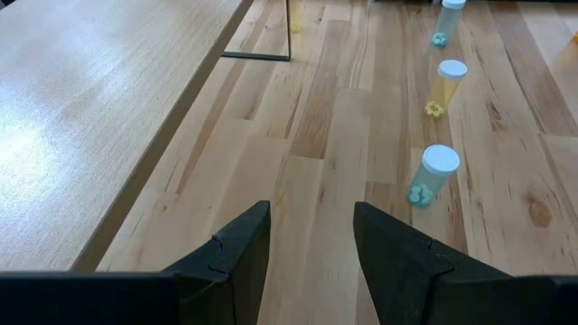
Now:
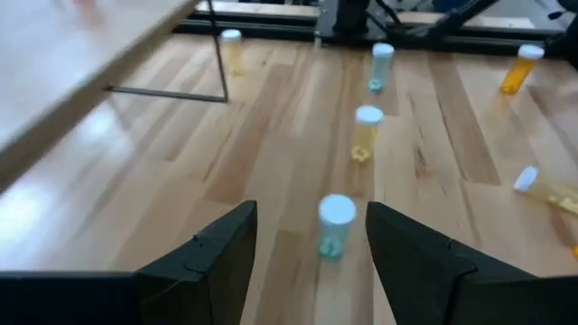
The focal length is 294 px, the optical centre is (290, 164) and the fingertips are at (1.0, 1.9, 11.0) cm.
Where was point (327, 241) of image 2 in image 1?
[416, 190]
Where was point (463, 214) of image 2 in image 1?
[545, 165]
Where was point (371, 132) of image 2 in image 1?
[446, 87]
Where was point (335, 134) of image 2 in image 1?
[404, 90]
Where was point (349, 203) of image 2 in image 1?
[450, 151]
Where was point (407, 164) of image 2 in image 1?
[482, 118]
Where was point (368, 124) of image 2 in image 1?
[453, 78]
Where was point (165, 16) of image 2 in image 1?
out of view
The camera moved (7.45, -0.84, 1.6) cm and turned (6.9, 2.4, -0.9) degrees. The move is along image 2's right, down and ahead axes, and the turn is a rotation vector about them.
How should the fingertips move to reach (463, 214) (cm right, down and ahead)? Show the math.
Match in image 1: (545, 165)
Lens distortion: small
With the camera's turn undone = (545, 165) rotated by (-6.9, -2.4, 0.9) degrees = (526, 204)
Shift in x = 526 - 463 = 63 px
Pixels from centre = 526 - 290 = 236 px
Depth = (focal length * move right - pixels from centre * move ahead) / shift = (294 * 7.45 - 236 * 1.6) / 63 = (2190.3 - 377.6) / 63 = 1812.7 / 63 = 28.8 cm
Right of the camera ~ 17.2 cm
Down from the camera ~ 4.9 cm
Offset = (right, down, depth) - fingertips = (17.2, 4.9, 28.8) - (1.0, 1.9, 11.0) = (16.2, 3.0, 17.8) cm
Between the fingers? no
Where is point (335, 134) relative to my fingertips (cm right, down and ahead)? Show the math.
Match in image 1: (404, 90)
Lens distortion: small
With the camera's turn undone = (404, 90) rotated by (-6.9, -2.4, 0.9) degrees = (389, 129)
Shift in x = 389 - 335 = 54 px
Pixels from centre = 389 - 290 = 99 px
Depth = (focal length * move right - pixels from centre * move ahead) / shift = (294 * 7.45 - 99 * 1.6) / 54 = (2190.3 - 158.4) / 54 = 2031.9 / 54 = 37.6 cm
Right of the camera ~ 5.7 cm
Down from the camera ~ -4.0 cm
Offset = (right, down, depth) - fingertips = (5.7, -4.0, 37.6) - (1.0, 1.9, 11.0) = (4.7, -5.9, 26.6) cm
Between the fingers? no
